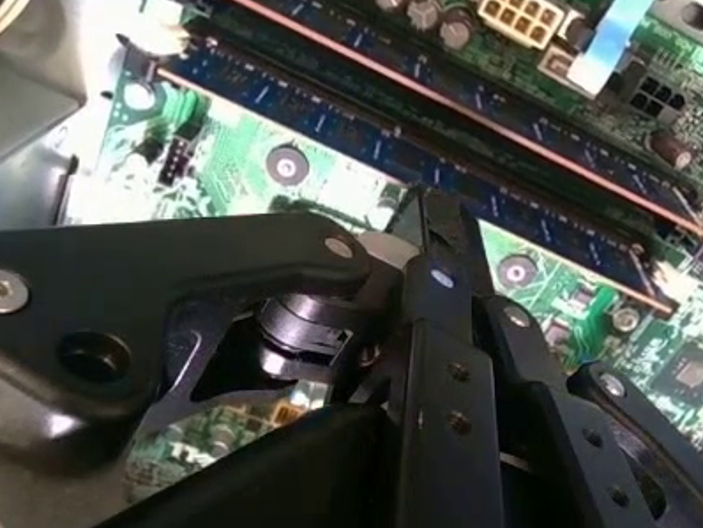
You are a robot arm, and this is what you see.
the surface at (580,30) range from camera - 6 inches
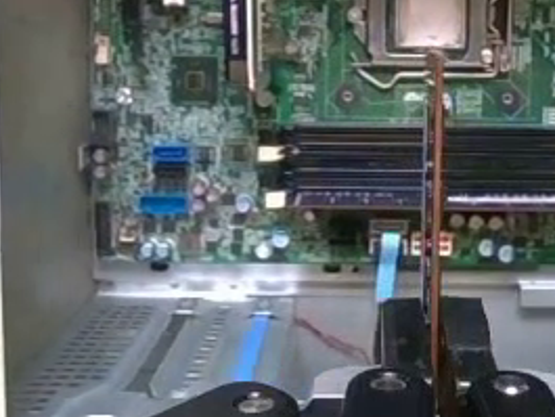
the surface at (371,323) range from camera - 17 inches
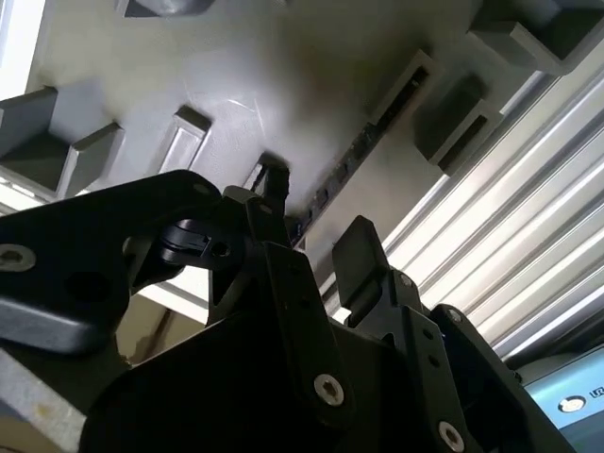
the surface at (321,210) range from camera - 8 inches
